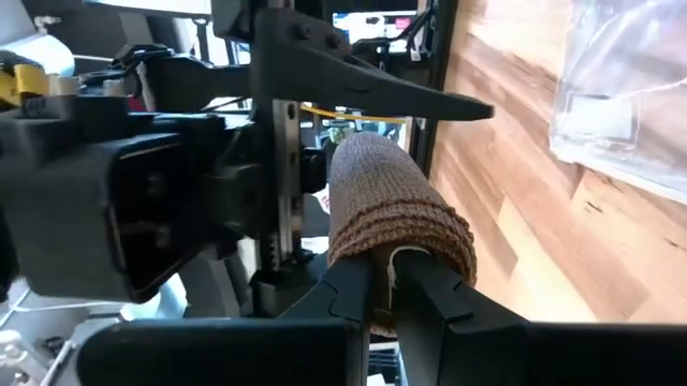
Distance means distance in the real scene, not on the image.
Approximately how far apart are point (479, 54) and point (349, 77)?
1.140 feet

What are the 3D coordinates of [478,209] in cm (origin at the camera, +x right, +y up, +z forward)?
(16.4, -1.6, 43.1)

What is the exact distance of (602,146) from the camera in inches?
9.19

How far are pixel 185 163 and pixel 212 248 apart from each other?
0.037m

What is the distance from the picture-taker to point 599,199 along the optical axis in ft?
0.788

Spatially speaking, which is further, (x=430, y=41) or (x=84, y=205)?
(x=430, y=41)

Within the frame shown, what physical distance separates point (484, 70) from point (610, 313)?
27.6 cm

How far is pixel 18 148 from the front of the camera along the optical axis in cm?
9.5

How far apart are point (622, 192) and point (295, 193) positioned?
0.693 feet

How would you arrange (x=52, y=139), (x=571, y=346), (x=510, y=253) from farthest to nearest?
(x=510, y=253), (x=52, y=139), (x=571, y=346)

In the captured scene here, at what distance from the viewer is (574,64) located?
255 millimetres

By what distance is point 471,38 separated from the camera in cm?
42.0

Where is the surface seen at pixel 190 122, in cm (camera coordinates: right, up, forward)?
(-5.9, 2.8, 13.1)

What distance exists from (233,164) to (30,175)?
6.1 cm

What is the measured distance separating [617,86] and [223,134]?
0.794ft

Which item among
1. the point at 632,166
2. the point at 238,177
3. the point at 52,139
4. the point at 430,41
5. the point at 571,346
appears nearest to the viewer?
the point at 571,346

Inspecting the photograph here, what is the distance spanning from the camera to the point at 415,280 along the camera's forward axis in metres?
0.076

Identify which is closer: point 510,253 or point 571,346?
point 571,346

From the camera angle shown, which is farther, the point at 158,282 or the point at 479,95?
the point at 479,95

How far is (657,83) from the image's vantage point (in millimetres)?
195

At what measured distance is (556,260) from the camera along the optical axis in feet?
0.946

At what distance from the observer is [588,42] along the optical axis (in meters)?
0.240

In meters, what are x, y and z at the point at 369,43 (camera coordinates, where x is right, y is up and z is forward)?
(0.033, 0.218, 0.490)
